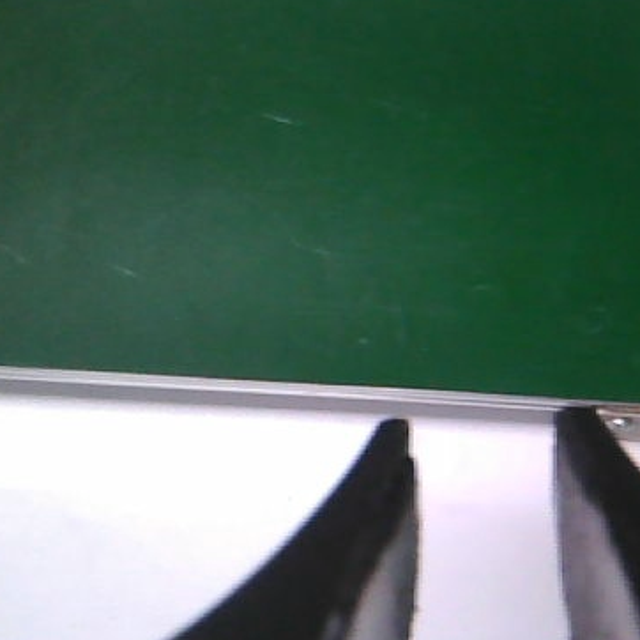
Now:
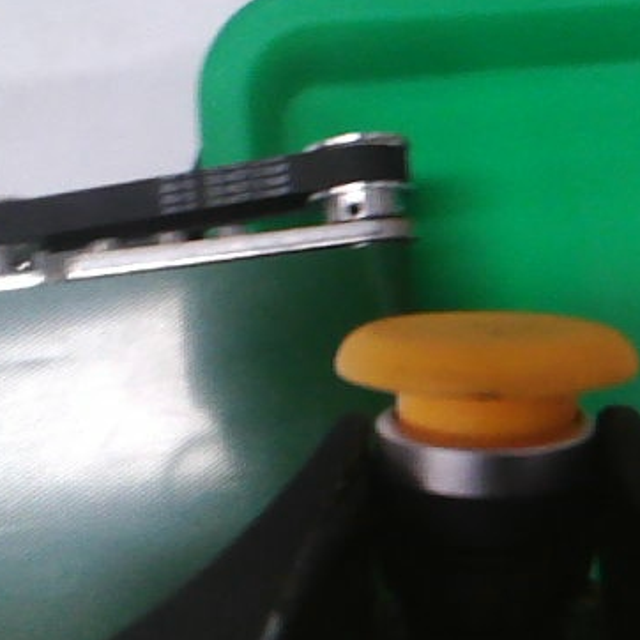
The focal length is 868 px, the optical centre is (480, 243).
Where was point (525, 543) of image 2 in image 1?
moved
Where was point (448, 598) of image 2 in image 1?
moved
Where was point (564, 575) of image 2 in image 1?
on the gripper
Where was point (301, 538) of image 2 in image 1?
on the gripper
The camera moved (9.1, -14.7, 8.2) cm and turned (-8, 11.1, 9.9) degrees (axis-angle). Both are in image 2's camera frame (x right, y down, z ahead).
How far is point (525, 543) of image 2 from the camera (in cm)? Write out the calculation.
Match in image 1: it moved, so can't triangulate
Depth ~ 9.5 cm
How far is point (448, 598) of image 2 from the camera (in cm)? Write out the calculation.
Match in image 1: it moved, so can't triangulate
Depth ~ 9.6 cm
